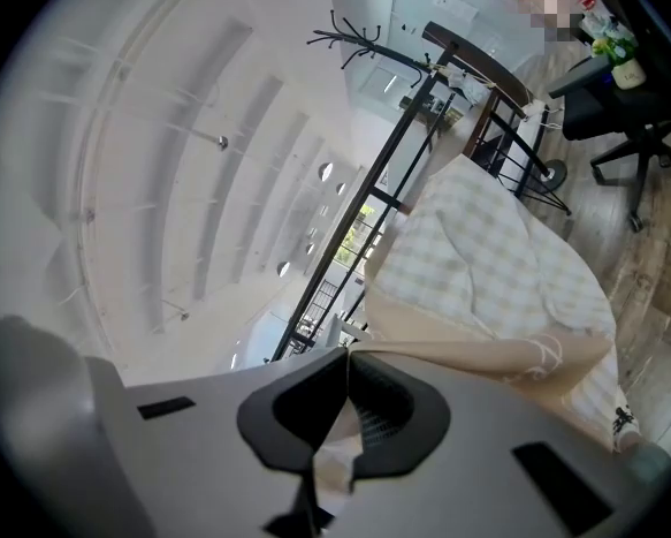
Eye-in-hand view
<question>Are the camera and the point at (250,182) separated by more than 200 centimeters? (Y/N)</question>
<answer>Y</answer>
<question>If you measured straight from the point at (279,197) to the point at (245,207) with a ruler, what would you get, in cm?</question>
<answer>Roughly 110.4 centimeters in a straight line.</answer>
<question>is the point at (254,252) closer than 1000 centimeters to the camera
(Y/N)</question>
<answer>Y</answer>
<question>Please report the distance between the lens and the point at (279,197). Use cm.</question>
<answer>I'd estimate 452.3 centimeters.</answer>
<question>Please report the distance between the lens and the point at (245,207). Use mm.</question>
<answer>About 3739 millimeters.</answer>
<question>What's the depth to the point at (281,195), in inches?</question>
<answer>That's 179.1 inches.</answer>
